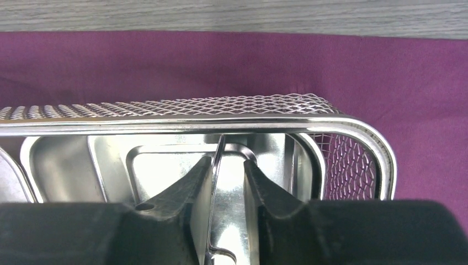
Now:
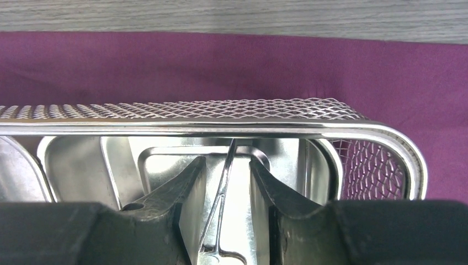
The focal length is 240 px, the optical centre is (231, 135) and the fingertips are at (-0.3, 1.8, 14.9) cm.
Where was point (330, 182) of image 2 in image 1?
[313, 177]
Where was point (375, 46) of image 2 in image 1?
[351, 42]
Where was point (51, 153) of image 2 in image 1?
[35, 153]
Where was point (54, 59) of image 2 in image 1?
[33, 59]
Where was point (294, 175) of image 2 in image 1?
[281, 171]
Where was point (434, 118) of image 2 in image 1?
[411, 112]
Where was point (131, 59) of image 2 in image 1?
[112, 58]
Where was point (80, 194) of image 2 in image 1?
[67, 194]
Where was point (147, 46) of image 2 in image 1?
[128, 45]
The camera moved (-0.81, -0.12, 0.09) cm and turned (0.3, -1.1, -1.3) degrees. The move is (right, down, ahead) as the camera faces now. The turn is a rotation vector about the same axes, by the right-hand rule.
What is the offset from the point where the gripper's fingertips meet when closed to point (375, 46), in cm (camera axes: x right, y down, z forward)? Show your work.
Match in image 1: (351, 42)
Lens distortion: small
Corrected for the turn = (351, 42) rotated by (-0.3, 1.1, 1.3) degrees = (359, 45)
Disparity in x = 359 - 375 = -16 px
Pixels from centre = 359 - 231 = 128 px
Depth = (focal length * move right - pixels from centre * move ahead) / disparity = (240 * (-0.81) - 128 * 0.09) / (-16) = (-194.4 - 11.52) / (-16) = -205.92 / (-16) = 12.9 cm
Right of the camera ≈ 7.9 cm
Down from the camera ≈ -4.8 cm
Offset = (right, down, depth) - fingertips = (7.9, -4.8, 12.9) - (-0.3, 1.8, 14.9) = (8.2, -6.6, -2.0) cm
Between the fingers? no
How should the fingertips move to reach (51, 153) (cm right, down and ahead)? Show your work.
Match in image 1: (35, 153)
Lens distortion: small
Corrected for the turn = (35, 153) rotated by (-0.3, 1.1, 1.3) degrees = (42, 150)
Disparity in x = 42 - 51 = -9 px, too small to triangulate
Estimated depth ≈ 13.0 cm
Right of the camera ≈ -9.9 cm
Down from the camera ≈ 1.0 cm
Offset = (right, down, depth) - fingertips = (-9.9, 1.0, 13.0) - (-0.3, 1.8, 14.9) = (-9.6, -0.8, -1.9) cm
Between the fingers? no
